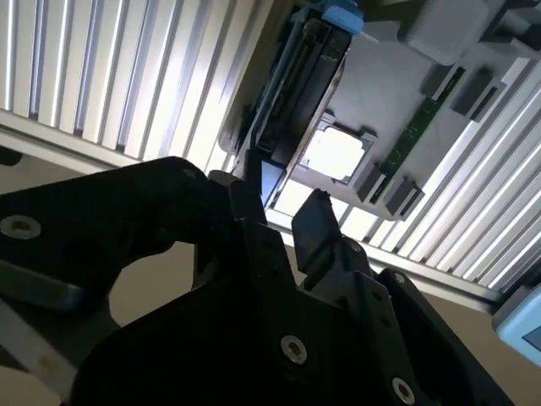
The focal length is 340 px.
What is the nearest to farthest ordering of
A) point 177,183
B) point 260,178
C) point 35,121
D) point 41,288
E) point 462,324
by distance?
point 41,288, point 177,183, point 260,178, point 35,121, point 462,324

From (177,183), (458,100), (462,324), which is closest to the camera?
(177,183)

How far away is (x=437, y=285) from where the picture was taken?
0.415 m

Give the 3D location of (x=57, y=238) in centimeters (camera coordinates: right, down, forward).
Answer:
(-4.4, 0.8, 6.9)

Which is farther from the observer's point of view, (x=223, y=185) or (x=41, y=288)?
(x=223, y=185)

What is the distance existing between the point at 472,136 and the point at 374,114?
0.339 ft

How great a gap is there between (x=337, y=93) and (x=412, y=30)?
143mm

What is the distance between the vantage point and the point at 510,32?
0.847 feet

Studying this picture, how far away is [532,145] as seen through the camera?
322 millimetres

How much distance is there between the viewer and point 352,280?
100 mm

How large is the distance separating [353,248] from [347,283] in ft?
0.065

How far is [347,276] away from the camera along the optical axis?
10.4 cm

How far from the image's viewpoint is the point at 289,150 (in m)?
0.161

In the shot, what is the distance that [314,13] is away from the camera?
14.0 cm

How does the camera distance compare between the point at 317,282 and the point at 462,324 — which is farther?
the point at 462,324

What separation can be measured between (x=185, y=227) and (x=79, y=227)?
3.1cm

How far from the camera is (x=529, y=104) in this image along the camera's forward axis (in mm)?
302

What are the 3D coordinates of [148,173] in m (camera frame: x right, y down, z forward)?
(-0.036, -0.008, 0.100)

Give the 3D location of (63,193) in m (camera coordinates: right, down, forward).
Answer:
(-0.049, -0.002, 0.080)

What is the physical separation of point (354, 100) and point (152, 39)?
179 mm

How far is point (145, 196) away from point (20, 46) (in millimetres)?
290

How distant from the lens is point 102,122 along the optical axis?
31.2 cm

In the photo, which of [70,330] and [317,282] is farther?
[317,282]
